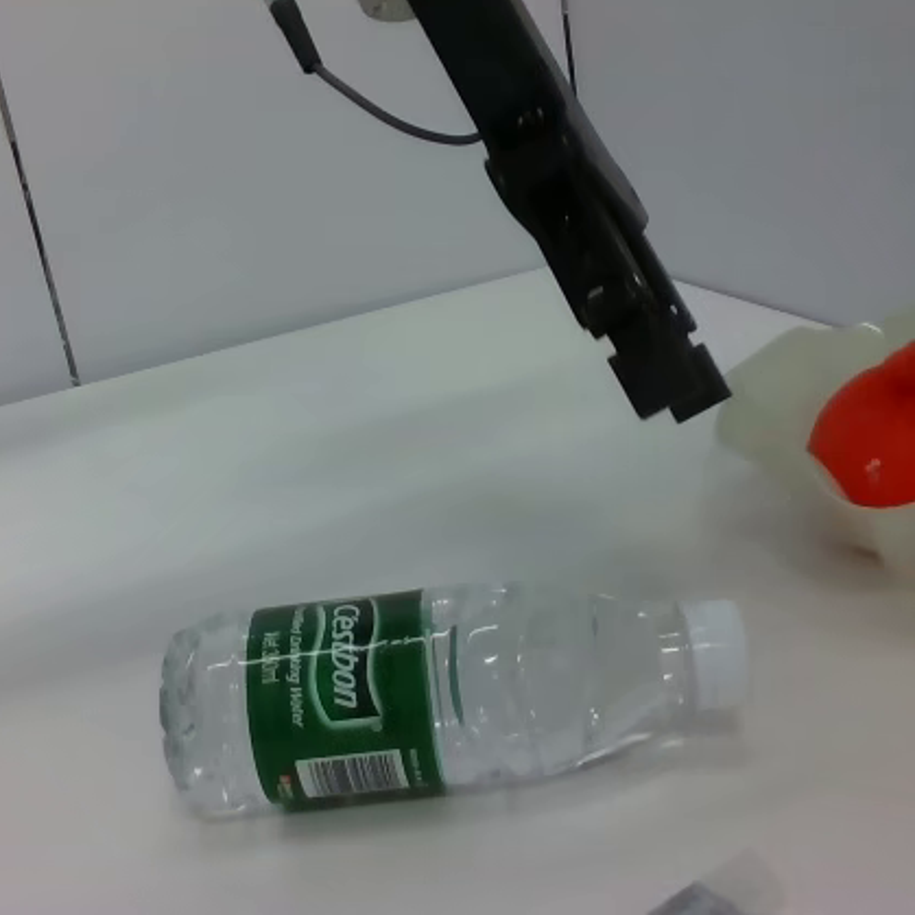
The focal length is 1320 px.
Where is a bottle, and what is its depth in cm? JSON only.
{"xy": [311, 706], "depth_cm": 39.2}
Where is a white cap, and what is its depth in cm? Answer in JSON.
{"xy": [713, 621], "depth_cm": 40.6}
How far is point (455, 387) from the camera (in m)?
0.787
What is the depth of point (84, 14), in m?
0.866
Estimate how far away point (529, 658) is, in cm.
39.8
